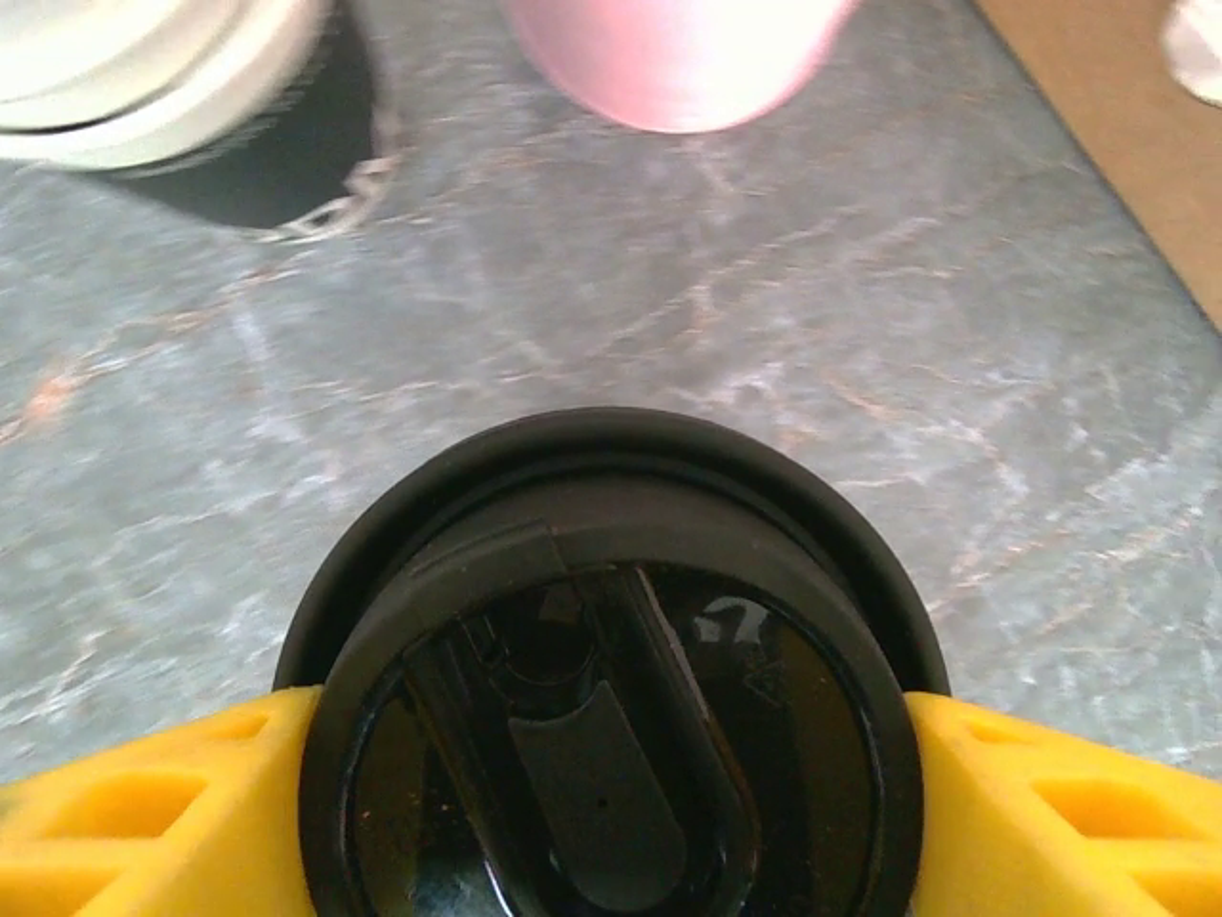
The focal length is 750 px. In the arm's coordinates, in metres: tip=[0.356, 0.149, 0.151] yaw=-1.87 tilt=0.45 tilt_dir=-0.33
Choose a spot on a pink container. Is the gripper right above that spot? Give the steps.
Pink container: at (655, 65)
Where the gripper would land: (621, 733)
Error right in the image ~ 0.011 m
Error up in the image ~ 0.134 m
Image right, in the arm's axes = (cos(yaw), sin(yaw)) = (cos(-1.87), sin(-1.87)) = (-0.295, -0.956)
Image up, in the arm's axes = (-sin(yaw), cos(yaw)) = (0.956, -0.295)
Move = error right * image right + error up * image up = 0.011 * (-0.295, -0.956) + 0.134 * (0.956, -0.295) = (0.125, -0.050) m
New position = tip + move = (0.356, 0.149) + (0.125, -0.050) = (0.481, 0.099) m
Distance to move = sqrt(0.125**2 + (-0.050)**2) = 0.135 m
Lined up (within 0.02 m)? 0.135 >= 0.02, so no
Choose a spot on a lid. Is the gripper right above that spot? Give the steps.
Lid: at (613, 698)
Where the gripper would land: (621, 733)
Error right in the image ~ 0.000 m
Error up in the image ~ 0.008 m
Image right, in the arm's axes = (cos(yaw), sin(yaw)) = (cos(-1.87), sin(-1.87)) = (-0.295, -0.956)
Image up, in the arm's axes = (-sin(yaw), cos(yaw)) = (0.956, -0.295)
Move = error right * image right + error up * image up = 0.000 * (-0.295, -0.956) + 0.008 * (0.956, -0.295) = (0.008, -0.002) m
New position = tip + move = (0.356, 0.149) + (0.008, -0.002) = (0.364, 0.147) m
Distance to move = sqrt(0.008**2 + (-0.002)**2) = 0.008 m
Lined up (within 0.02 m)? 0.008 < 0.02, so yes
